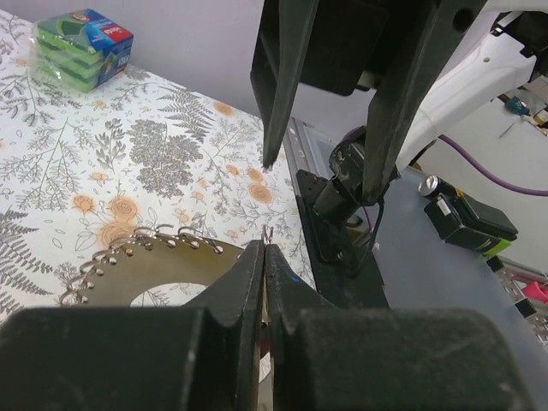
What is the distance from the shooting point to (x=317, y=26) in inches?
6.69

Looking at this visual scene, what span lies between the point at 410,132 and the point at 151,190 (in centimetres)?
32.9

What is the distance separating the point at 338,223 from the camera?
0.519 m

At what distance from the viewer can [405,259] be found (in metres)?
0.581

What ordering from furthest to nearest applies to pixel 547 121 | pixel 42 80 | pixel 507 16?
pixel 547 121 > pixel 42 80 > pixel 507 16

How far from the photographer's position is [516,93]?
240.6 cm

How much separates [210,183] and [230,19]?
1.036 feet

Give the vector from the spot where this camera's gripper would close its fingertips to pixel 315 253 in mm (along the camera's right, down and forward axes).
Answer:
(69, 44, 320)

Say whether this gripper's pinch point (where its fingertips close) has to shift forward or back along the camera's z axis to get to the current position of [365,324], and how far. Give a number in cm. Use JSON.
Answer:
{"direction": "back", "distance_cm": 11.7}

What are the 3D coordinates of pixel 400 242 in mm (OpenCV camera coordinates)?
(243, 62, 611)

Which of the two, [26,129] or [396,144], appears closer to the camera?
[396,144]

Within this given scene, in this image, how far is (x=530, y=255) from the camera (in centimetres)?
201.1

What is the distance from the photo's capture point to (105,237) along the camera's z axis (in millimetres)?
329

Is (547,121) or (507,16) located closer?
(507,16)

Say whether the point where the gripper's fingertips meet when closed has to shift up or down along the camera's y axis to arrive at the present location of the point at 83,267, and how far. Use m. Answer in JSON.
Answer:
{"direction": "down", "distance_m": 0.035}

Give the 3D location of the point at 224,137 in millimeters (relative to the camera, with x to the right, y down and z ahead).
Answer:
(-71, -119, 563)

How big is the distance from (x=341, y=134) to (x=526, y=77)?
414 mm

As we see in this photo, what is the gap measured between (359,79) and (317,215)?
342 mm

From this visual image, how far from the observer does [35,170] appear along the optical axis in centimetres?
34.1

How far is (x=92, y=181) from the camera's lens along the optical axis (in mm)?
367

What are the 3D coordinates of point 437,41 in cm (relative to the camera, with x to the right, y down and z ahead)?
(7.0, -6.9, 13.6)

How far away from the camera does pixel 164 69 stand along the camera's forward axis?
2.025 feet

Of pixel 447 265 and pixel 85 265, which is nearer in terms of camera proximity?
pixel 85 265

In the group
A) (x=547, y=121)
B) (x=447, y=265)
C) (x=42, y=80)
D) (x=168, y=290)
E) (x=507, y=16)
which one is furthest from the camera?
(x=547, y=121)

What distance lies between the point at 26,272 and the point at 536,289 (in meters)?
0.932

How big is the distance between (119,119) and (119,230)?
0.641 ft

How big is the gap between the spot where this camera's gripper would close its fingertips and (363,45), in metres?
0.119
